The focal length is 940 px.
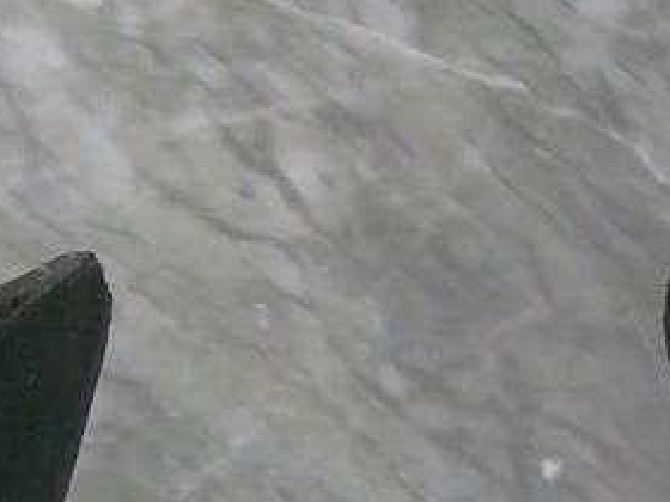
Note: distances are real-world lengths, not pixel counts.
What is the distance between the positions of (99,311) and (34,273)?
17mm

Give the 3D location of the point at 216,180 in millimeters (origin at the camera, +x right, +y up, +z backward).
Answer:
(-29, 18, -235)

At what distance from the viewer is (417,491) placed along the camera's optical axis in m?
0.249

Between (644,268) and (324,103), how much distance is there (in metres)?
0.094

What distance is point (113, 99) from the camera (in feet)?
0.759

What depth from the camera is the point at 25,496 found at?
12.7 centimetres

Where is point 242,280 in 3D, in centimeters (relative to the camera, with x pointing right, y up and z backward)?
(-2.2, -0.7, -23.9)

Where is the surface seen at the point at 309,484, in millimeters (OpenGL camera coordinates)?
(-6, -59, -248)

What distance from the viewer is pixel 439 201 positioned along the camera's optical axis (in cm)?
23.7

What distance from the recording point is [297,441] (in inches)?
9.69

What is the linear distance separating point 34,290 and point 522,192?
13.9 centimetres

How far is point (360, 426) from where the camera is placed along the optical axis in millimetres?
246

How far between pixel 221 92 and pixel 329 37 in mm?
30

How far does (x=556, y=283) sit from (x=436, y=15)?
75 mm

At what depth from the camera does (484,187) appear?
23.7 cm

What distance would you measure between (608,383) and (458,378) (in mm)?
40

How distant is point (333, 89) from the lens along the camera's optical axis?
23.2 cm

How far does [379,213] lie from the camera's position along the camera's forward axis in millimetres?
237
